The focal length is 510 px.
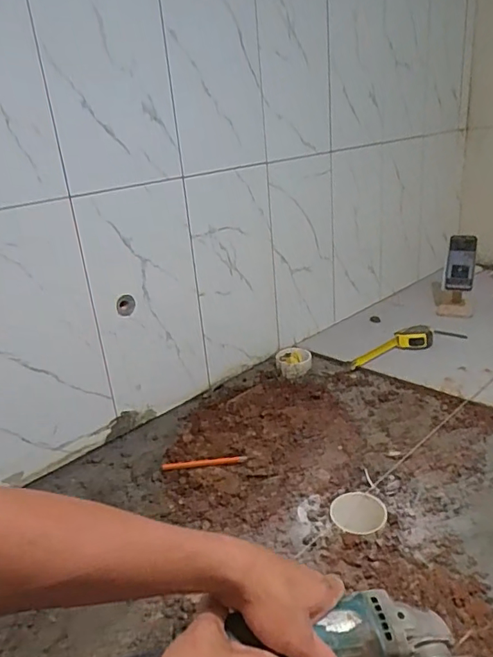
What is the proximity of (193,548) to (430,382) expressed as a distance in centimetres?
92.1

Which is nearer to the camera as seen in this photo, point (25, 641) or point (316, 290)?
point (25, 641)

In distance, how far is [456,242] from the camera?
1515 millimetres

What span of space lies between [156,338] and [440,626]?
0.804 m

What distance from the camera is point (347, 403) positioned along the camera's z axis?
1.149 meters

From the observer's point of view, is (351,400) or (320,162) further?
(320,162)

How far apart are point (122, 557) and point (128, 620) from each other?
0.416 m

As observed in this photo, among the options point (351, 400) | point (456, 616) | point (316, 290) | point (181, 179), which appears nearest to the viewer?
point (456, 616)

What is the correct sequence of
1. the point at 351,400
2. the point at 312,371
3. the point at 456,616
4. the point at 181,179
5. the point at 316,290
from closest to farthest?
the point at 456,616, the point at 181,179, the point at 351,400, the point at 312,371, the point at 316,290

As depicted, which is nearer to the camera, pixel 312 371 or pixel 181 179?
pixel 181 179

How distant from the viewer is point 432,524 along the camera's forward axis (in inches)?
31.67

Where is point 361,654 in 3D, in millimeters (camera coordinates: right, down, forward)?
(97, 274, 427)

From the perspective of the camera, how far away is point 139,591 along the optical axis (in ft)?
1.259

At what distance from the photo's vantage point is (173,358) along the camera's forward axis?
115.3 cm

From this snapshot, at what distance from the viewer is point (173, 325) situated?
1143 millimetres

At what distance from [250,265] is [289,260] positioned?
14.6 cm

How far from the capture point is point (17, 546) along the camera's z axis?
33.1 centimetres

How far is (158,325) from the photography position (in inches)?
44.16

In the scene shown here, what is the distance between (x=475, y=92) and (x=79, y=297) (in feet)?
5.003

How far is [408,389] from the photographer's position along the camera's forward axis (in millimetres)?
1177

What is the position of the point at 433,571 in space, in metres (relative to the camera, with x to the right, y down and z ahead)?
(0.266, 0.346, 0.724)

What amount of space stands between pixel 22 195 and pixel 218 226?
419mm

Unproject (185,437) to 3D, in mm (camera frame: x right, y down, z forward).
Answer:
(-129, 232, 1084)
